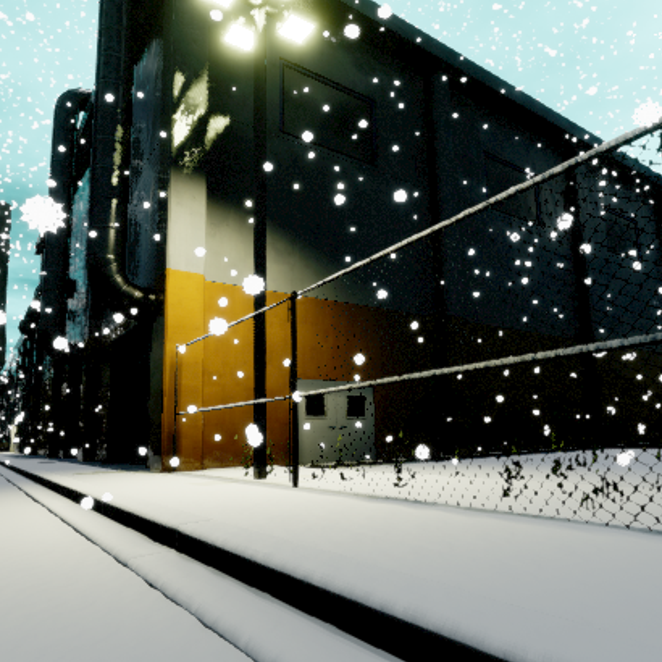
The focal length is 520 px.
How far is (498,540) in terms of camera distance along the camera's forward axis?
11.4 ft

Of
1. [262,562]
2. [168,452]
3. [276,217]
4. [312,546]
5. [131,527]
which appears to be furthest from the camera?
[276,217]

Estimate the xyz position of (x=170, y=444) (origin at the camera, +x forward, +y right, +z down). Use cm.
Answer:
(1226, -380, 272)

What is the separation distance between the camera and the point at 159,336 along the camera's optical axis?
43.0 ft

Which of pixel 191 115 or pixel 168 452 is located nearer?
pixel 168 452

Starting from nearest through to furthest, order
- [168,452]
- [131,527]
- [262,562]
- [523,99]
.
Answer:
[262,562] → [131,527] → [168,452] → [523,99]

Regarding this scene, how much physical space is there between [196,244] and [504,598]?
1259 centimetres

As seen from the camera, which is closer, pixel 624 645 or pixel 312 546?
pixel 624 645

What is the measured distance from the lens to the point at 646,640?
1.73 metres

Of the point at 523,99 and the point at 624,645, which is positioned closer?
the point at 624,645

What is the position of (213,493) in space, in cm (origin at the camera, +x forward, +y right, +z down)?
(714, -162, 227)

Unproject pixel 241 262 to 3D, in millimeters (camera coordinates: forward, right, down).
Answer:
(14820, -2528, -1922)

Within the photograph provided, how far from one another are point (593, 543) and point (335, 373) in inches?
505

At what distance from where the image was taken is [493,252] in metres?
21.7

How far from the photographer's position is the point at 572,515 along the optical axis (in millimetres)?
4296

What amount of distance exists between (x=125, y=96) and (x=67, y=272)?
10.5 m

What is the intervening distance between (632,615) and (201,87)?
15.5m

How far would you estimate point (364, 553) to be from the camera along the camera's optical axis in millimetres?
3238

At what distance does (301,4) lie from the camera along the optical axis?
58.0 feet

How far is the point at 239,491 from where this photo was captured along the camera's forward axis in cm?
727

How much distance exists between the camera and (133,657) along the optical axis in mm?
2378

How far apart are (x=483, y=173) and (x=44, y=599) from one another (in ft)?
73.4

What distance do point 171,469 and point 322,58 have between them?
14.2 metres
